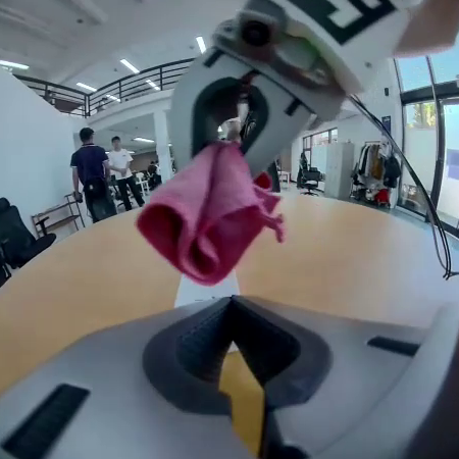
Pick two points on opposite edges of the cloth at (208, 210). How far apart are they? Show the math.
Actual span ≈ 6.6 cm
Endpoints: (178, 174), (244, 251)
Span in the image = √((244 − 178)² + (251 − 174)²) = 101 px
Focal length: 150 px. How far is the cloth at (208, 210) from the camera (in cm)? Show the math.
Depth = focal length × actual span / span in the image = 150 × 6.6 / 101 = 9.8 cm
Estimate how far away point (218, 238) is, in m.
0.098
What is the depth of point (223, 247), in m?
0.098
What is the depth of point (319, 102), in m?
0.096
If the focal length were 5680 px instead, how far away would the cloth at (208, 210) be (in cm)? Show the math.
Depth = focal length × actual span / span in the image = 5680 × 6.6 / 101 = 371.2 cm
